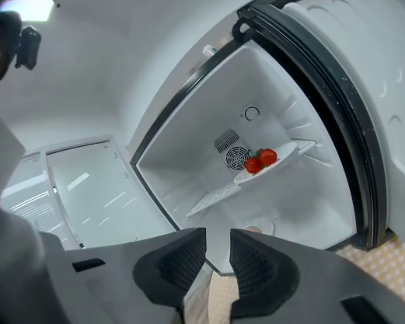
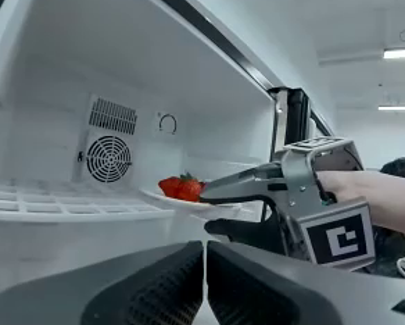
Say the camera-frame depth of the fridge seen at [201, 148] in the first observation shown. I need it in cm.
Measured from the camera, the fridge seen at [201, 148] in the first observation shown is 44.1 cm away.
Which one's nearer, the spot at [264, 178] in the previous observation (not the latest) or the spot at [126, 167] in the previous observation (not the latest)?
Depth-wise, of the spot at [264, 178] in the previous observation (not the latest) and the spot at [126, 167] in the previous observation (not the latest), the nearer is the spot at [264, 178] in the previous observation (not the latest).
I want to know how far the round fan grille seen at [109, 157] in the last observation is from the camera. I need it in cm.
The camera sees the round fan grille seen at [109, 157] in the last observation at a depth of 33.9 cm.
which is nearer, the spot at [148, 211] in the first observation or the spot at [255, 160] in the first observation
For the spot at [148, 211] in the first observation versus the spot at [255, 160] in the first observation, closer to the camera is the spot at [255, 160] in the first observation.
